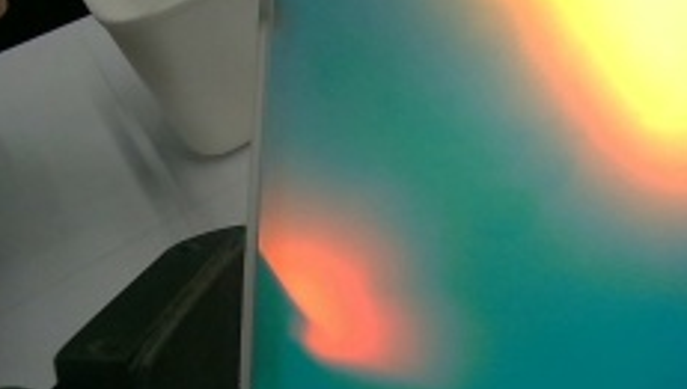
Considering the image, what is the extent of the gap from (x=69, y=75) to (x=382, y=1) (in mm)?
445

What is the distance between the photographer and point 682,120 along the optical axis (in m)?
0.078

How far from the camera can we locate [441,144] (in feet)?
0.274

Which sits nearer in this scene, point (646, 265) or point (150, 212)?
point (646, 265)

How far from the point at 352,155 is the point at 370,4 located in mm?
21

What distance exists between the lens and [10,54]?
0.528m

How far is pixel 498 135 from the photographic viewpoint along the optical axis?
0.270 feet

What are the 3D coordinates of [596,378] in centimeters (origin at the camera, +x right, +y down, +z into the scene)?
(3.2, 2.3, 7.6)

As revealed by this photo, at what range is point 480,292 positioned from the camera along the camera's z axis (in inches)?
3.16

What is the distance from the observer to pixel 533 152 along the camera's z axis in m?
0.081

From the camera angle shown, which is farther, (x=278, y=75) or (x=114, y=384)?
(x=278, y=75)

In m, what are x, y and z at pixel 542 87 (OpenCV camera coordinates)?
(0.026, -0.014, 0.082)

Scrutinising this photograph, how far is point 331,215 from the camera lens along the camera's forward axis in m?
0.085

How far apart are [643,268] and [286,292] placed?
46mm

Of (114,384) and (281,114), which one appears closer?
(114,384)

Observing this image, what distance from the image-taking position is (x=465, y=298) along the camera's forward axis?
81mm

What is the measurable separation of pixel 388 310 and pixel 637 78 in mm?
44

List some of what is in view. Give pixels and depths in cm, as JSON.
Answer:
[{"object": "white tray", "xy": [176, 25], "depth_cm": 30.9}, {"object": "phone case", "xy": [498, 236], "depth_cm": 8.1}]
